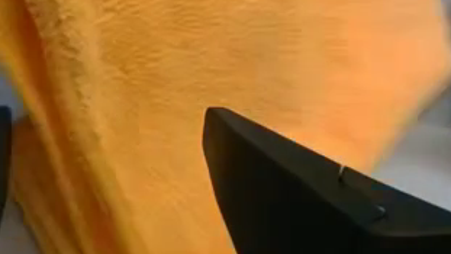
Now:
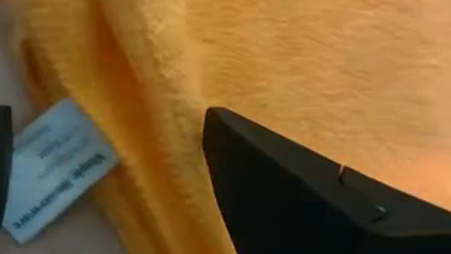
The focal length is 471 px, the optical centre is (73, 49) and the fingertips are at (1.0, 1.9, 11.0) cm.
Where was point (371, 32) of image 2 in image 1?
[250, 18]
